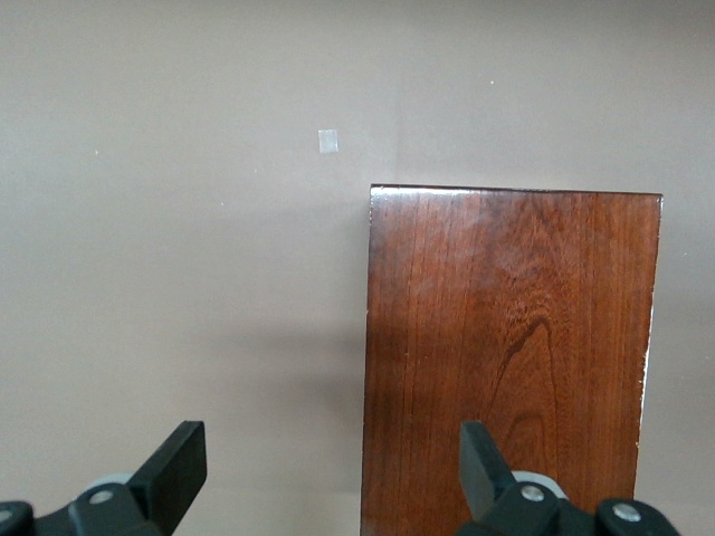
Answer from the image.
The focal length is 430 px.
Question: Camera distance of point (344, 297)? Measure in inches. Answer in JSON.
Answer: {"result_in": 23.5}

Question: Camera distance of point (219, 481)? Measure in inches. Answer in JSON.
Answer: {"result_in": 24.6}

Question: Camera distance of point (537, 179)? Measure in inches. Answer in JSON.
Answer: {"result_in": 22.8}

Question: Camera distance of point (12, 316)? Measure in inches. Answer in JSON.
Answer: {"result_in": 23.8}

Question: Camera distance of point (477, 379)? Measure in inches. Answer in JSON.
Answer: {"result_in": 15.4}

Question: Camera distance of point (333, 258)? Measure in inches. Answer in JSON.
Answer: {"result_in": 23.3}

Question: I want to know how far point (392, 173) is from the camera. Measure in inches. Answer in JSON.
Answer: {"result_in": 22.8}

